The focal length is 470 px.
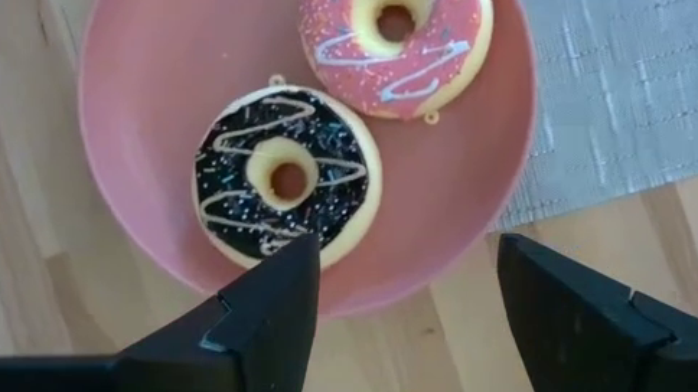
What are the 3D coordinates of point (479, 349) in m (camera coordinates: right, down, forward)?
(0.065, 0.076, 0.232)

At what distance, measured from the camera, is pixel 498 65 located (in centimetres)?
20.1

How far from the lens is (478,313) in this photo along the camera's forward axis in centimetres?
23.1

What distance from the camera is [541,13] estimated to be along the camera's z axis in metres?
0.222

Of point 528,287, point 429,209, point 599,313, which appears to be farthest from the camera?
point 429,209

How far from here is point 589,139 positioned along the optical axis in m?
0.223

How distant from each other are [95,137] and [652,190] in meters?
0.262

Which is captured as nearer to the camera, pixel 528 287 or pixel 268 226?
pixel 528 287

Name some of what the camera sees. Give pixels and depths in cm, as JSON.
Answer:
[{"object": "pink sprinkled donut", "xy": [394, 18], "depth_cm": 20.6}, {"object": "lighter pink plate", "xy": [118, 82], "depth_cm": 21.7}]

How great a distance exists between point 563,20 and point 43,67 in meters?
0.256

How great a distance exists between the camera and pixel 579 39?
221 millimetres

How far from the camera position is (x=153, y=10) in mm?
214

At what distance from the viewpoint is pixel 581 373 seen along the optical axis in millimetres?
73

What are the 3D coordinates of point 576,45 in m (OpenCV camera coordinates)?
(0.111, -0.074, 0.221)

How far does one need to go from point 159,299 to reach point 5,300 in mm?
78

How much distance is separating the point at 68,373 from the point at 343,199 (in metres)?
0.159

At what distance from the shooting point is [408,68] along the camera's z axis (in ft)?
0.623

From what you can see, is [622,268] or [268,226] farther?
[622,268]
